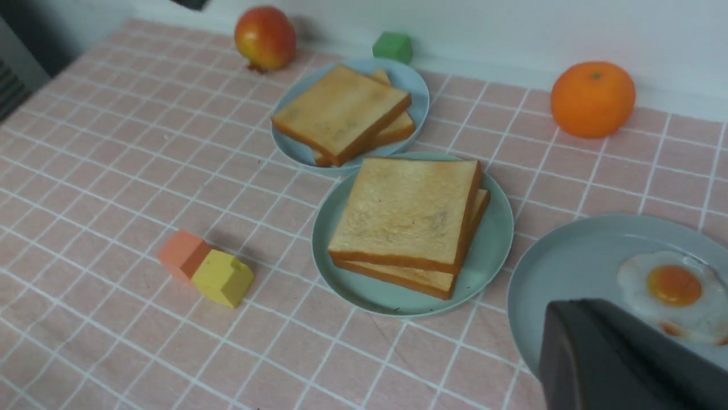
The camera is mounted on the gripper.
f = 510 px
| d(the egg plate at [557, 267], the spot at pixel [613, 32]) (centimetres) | 25 |
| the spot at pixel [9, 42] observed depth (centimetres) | 83 |
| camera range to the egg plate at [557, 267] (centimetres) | 43 |
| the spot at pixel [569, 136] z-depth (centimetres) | 52 |
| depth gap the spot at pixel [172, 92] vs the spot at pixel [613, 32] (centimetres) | 22 |
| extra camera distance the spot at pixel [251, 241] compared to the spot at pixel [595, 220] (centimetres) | 9 |
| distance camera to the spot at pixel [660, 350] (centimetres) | 9 |
